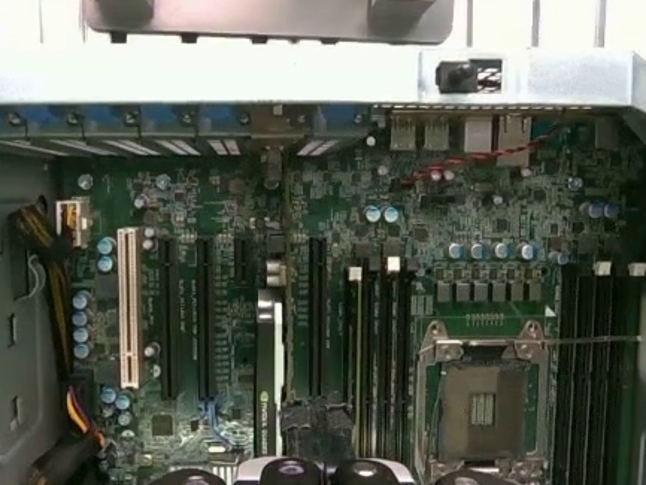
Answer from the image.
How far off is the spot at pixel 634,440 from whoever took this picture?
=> 0.353 m.
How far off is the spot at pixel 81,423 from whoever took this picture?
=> 0.280 m.
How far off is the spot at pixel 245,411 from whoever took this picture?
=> 0.328 m.
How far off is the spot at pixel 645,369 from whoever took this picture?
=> 0.349 m.
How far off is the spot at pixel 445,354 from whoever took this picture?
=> 0.335 m.
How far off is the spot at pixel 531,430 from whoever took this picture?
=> 0.347 m.
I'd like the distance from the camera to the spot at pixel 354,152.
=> 0.325 m.
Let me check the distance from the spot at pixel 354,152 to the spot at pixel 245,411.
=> 0.156 m.
